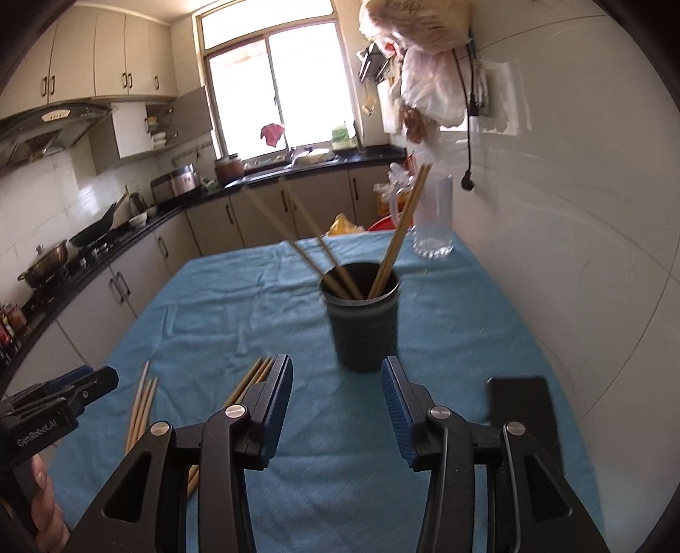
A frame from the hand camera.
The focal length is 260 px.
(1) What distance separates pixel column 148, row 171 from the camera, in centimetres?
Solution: Its depth is about 162.3 centimetres.
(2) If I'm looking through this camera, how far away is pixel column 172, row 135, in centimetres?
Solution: It's 159.3 centimetres away.
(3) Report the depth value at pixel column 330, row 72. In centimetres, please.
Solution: 144.8 centimetres.
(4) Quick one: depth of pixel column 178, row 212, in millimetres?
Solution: Estimated at 1408 millimetres.
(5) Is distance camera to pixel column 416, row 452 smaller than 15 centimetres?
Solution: yes
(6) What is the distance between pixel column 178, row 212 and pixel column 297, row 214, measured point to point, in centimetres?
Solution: roughly 79.2 centimetres
